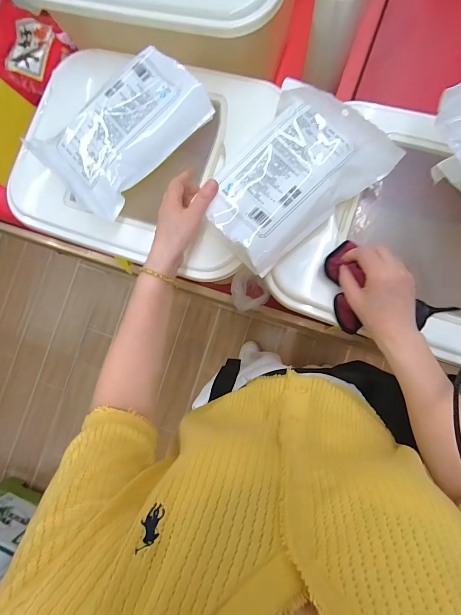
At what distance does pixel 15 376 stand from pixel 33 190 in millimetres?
1396

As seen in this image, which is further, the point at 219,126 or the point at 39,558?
the point at 219,126

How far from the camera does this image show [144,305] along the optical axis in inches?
14.89

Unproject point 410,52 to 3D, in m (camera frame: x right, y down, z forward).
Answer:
(0.319, -0.451, 0.549)

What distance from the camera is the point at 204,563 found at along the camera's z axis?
7.37 inches

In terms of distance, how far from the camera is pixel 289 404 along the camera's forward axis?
0.369 m

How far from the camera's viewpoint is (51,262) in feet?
5.051

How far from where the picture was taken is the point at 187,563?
0.607ft

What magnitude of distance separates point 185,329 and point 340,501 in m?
1.291

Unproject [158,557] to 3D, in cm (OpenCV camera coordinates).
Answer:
(-4.5, 15.9, 19.7)

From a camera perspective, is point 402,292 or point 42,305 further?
point 42,305

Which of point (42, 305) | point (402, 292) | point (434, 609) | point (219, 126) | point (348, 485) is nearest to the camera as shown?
point (434, 609)

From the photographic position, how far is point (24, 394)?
1547 millimetres

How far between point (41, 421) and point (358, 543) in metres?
1.728

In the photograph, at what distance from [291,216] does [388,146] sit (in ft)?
0.526

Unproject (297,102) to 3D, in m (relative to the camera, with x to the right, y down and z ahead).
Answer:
(0.093, -0.283, 0.428)

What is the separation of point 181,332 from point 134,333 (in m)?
1.124

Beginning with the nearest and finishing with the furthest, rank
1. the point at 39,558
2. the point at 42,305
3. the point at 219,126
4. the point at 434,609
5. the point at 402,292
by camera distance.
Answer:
the point at 434,609
the point at 39,558
the point at 402,292
the point at 219,126
the point at 42,305

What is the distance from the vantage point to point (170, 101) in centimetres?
42.7

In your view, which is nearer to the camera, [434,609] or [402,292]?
[434,609]

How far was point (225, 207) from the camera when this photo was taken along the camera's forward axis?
0.406 meters

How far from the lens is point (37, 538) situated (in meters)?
0.230

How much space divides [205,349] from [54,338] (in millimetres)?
770
